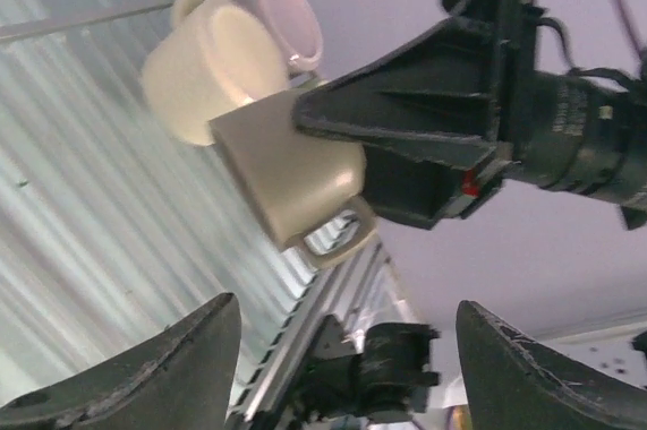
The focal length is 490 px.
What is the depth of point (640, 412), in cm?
6.6
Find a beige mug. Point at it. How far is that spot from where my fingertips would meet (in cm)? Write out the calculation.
Where the fingertips would meet: at (346, 311), depth ≈ 14.9 cm
Beige mug: at (297, 172), depth ≈ 19.5 cm
Forward = object depth - fingertip depth = 19.5 - 14.9 = 4.6 cm
Right of the fingertips ≈ -2.0 cm
Down from the fingertips ≈ -5.0 cm
Straight-line distance = sqrt(forward^2 + right^2 + down^2) = sqrt(4.6^2 + (-2.0)^2 + (-5.0)^2) = 7.1 cm
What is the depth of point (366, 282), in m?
0.716
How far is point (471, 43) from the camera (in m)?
0.210
